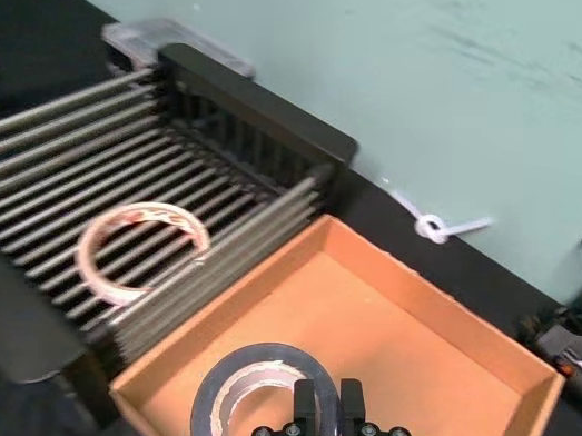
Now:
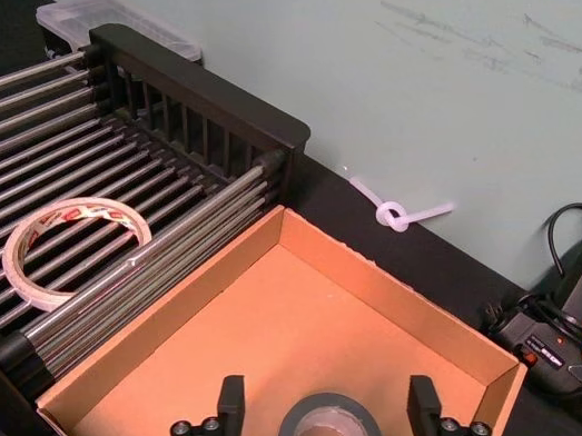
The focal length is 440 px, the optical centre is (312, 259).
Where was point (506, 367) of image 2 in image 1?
[543, 377]
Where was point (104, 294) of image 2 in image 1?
[173, 290]
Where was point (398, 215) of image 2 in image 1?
[438, 227]
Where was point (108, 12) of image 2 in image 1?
[167, 31]
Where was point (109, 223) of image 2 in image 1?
[168, 226]
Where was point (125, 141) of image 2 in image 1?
[182, 151]
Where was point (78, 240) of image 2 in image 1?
[140, 241]
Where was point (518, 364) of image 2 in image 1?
[555, 374]
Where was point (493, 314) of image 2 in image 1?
[530, 325]
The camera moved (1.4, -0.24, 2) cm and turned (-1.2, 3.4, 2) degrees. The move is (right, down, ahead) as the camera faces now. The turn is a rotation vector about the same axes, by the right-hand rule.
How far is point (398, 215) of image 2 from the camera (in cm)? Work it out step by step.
Same point in image 1: (438, 227)
Lens distortion: small
With the camera's turn undone = (438, 227) rotated by (1.2, -3.4, -2) degrees = (409, 214)
Shift in x = 409 - 398 = 11 px
Pixels from centre = 409 - 312 = 97 px
Depth = (focal length * move right - pixels from centre * move ahead) / shift = (440 * 1.4 - 97 * 2) / 11 = (616 - 194) / 11 = 422 / 11 = 38.4 cm
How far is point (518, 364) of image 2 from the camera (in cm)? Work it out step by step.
Same point in image 1: (555, 374)
Lens distortion: small
With the camera's turn undone = (555, 374) rotated by (1.2, -3.4, -2) degrees = (524, 353)
Shift in y = 353 - 364 = -11 px
Pixels from centre = 353 - 259 = 94 px
Depth = (focal length * move down - pixels from centre * move ahead) / shift = (440 * (-0.24) - 94 * 2) / (-11) = (-105.6 - 188) / (-11) = -293.6 / (-11) = 26.7 cm
